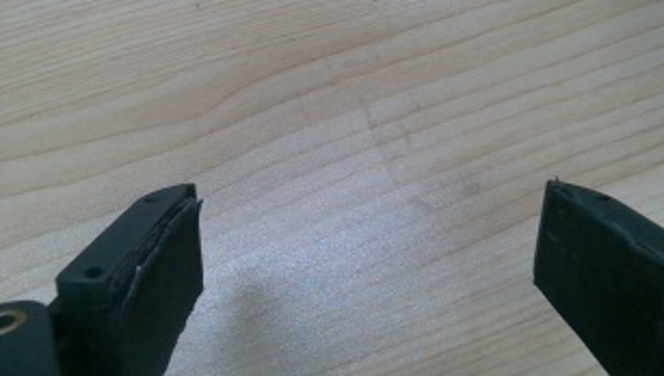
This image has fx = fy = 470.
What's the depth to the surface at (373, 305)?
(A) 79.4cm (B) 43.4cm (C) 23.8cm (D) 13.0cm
D
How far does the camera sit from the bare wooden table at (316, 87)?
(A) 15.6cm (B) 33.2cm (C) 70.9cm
A
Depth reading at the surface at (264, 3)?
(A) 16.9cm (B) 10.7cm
A
